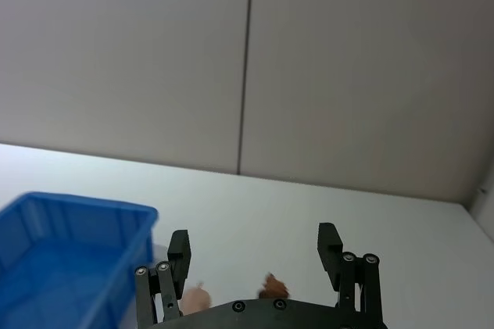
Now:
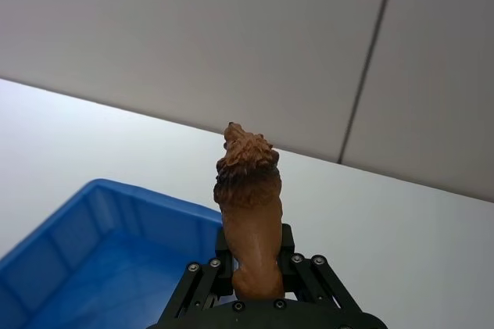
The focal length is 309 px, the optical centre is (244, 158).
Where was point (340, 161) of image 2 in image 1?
[238, 172]
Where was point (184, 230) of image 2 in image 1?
[107, 223]
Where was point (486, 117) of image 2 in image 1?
[325, 127]
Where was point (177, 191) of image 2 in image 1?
hidden
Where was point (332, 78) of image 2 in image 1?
[220, 108]
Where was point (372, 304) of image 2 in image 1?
[257, 260]
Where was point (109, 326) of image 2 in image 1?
[44, 305]
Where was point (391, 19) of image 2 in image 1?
[252, 65]
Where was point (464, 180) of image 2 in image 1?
[324, 174]
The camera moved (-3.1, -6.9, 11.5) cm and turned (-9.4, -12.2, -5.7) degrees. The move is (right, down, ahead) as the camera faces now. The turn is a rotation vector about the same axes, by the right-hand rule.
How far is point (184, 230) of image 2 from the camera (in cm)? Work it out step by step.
In image 1: (107, 223)
Lens distortion: small
Without the rotation = (107, 223) rotated by (9.4, 12.2, 5.7) degrees = (179, 159)
Shift in y = 159 - 230 = -71 px
Pixels from centre = 159 - 158 = 1 px
Depth = (focal length * move down - pixels from centre * move ahead) / shift = (309 * (-6.9) - 1 * 11.5) / (-71) = (-2132.1 - 11.5) / (-71) = -2143.6 / (-71) = 30.2 cm
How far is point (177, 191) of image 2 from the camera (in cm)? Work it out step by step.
In image 1: hidden, so can't triangulate
Depth ≈ 41.7 cm
